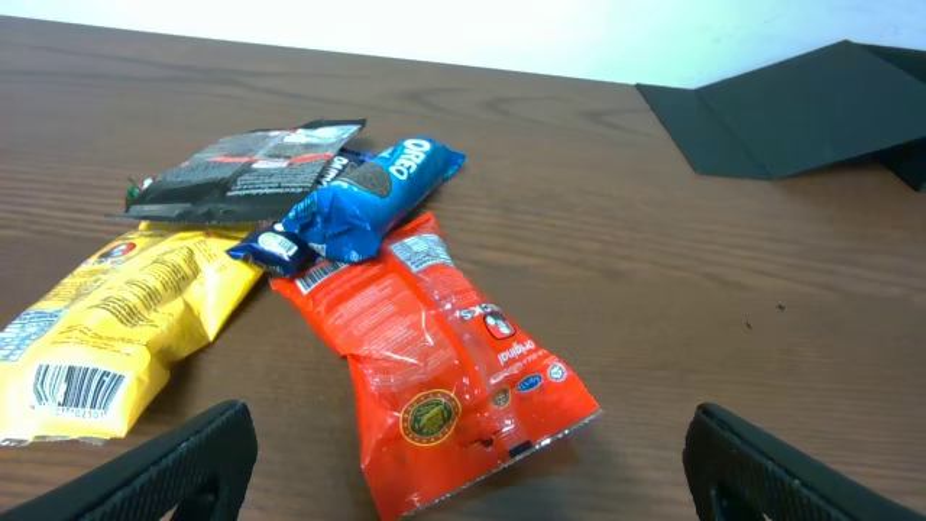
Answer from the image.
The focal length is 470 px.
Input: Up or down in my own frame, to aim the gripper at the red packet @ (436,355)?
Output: down
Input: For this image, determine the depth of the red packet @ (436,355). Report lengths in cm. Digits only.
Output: 22.3
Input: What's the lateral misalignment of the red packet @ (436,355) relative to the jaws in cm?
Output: left by 1.4
